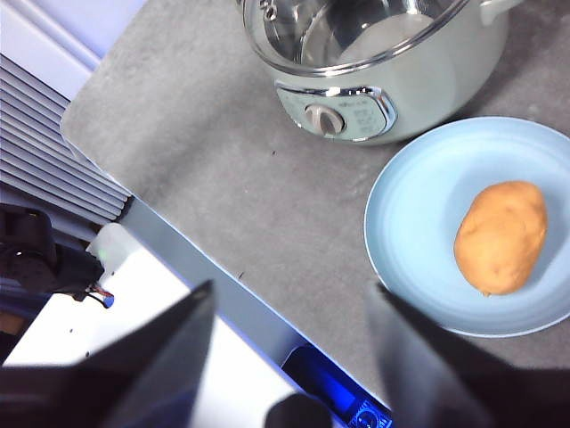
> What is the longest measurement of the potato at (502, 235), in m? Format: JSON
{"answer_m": 0.093}
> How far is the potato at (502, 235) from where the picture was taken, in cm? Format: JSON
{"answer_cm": 30.5}
